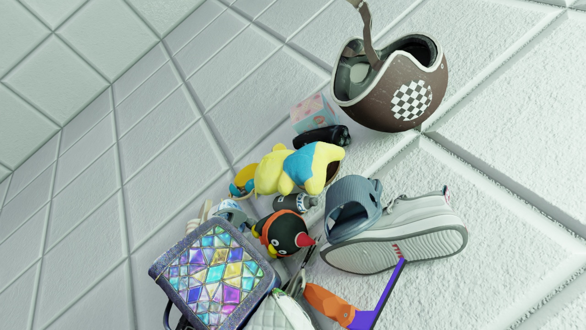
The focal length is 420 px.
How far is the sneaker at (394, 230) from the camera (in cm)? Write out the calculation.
Edge pixels: (320, 253), (462, 220)
Actual size across the line of sight ~ 25.9 cm
Size in the image = sqrt((462 - 320)**2 + (253 - 220)**2) = 146 px
Depth = focal length * actual size / size in the image = 420 * 25.9 / 146 = 74.5 cm
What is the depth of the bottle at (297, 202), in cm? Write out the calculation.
Edge pixels: (272, 203), (317, 203)
Actual size across the line of sight ~ 10.1 cm
Size in the image = 317 - 272 = 45 px
Depth = focal length * actual size / size in the image = 420 * 10.1 / 45 = 94.3 cm
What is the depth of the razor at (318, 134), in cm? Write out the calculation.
Edge pixels: (292, 140), (350, 137)
Actual size across the line of sight ~ 14.1 cm
Size in the image = sqrt((350 - 292)**2 + (140 - 137)**2) = 58 px
Depth = focal length * actual size / size in the image = 420 * 14.1 / 58 = 102.1 cm
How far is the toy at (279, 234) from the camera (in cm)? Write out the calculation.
Edge pixels: (261, 244), (304, 221)
Actual size across the line of sight ~ 10.0 cm
Size in the image = sqrt((304 - 261)**2 + (244 - 221)**2) = 49 px
Depth = focal length * actual size / size in the image = 420 * 10.0 / 49 = 85.7 cm
